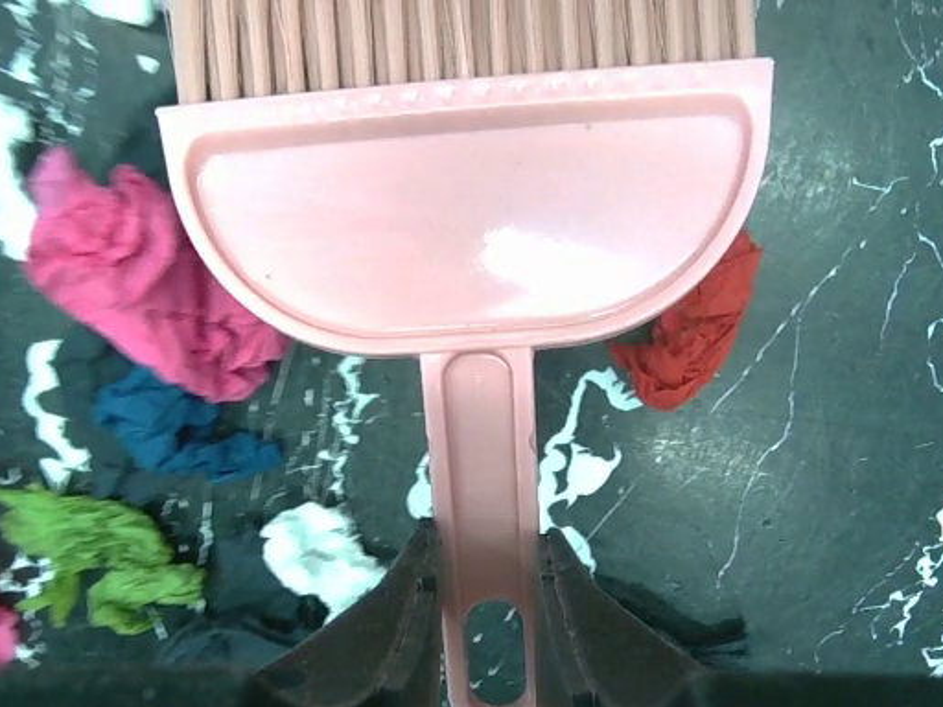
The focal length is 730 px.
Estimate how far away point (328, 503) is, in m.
0.239
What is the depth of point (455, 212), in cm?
13.3
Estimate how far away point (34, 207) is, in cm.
21.3
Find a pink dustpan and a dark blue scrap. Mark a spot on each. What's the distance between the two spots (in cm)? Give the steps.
Pink dustpan: pixel (465, 225), depth ≈ 13.3 cm
Dark blue scrap: pixel (164, 424), depth ≈ 21.5 cm
Gap across the image ≈ 10.0 cm
Depth gap = 21.5 - 13.3 = 8.2 cm
Straight-line distance = √(gap across the image² + depth gap²) = √(10.0² + 8.2²) = 12.9 cm
